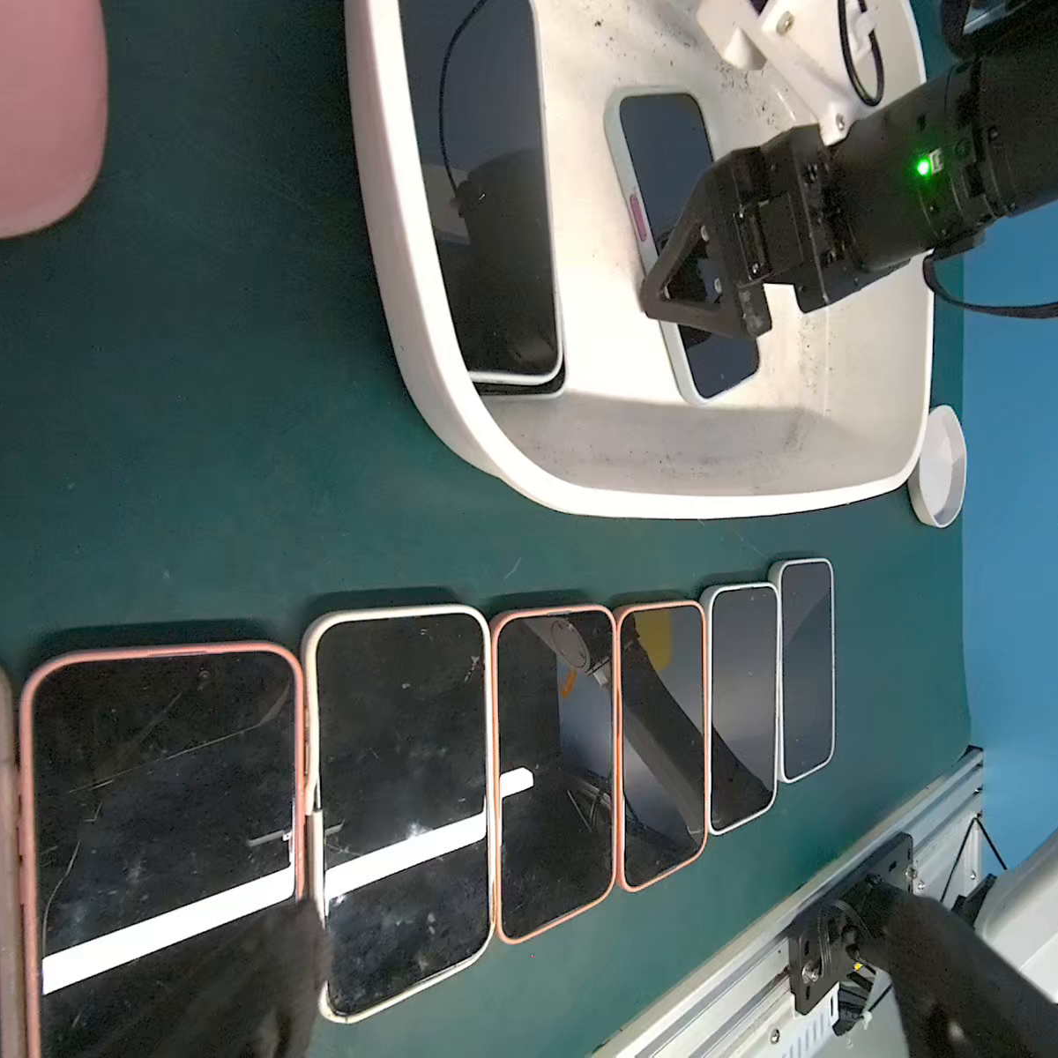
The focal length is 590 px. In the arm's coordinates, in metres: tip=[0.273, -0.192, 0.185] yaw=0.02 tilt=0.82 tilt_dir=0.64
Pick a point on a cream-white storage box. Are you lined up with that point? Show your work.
Cream-white storage box: at (599, 495)
Spot straight below the gripper: (318, 696)
Gap right in the image ~ 0.074 m
Gap up in the image ~ 0.069 m
Image right, in the arm's axes = (cos(yaw), sin(yaw)) = (cos(0.02), sin(0.02)) = (1.000, 0.020)
Image up, in the arm's axes = (-sin(yaw), cos(yaw)) = (-0.020, 1.000)
Move = gap right * image right + gap up * image up = 0.074 * (1.000, 0.020) + 0.069 * (-0.020, 1.000) = (0.073, 0.070) m
Goal = tip + move = (0.273, -0.192) + (0.073, 0.070) = (0.346, -0.122) m
Length of the move = sqrt(0.073**2 + 0.070**2) = 0.101 m
Lined up (within 0.02 m)? 0.101 >= 0.02, so no
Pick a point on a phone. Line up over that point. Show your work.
Phone: at (666, 137)
Spot straight below the gripper: (318, 696)
Gap right in the image ~ 0.177 m
Gap up in the image ~ 0.258 m
Image right, in the arm's axes = (cos(yaw), sin(yaw)) = (cos(0.02), sin(0.02)) = (1.000, 0.020)
Image up, in the arm's axes = (-sin(yaw), cos(yaw)) = (-0.020, 1.000)
Move = gap right * image right + gap up * image up = 0.177 * (1.000, 0.020) + 0.258 * (-0.020, 1.000) = (0.172, 0.262) m
Goal = tip + move = (0.273, -0.192) + (0.172, 0.262) = (0.445, 0.070) m
Length of the move = sqrt(0.172**2 + 0.262**2) = 0.313 m
Lined up before moving (within 0.02 m)? 0.313 >= 0.02, so no
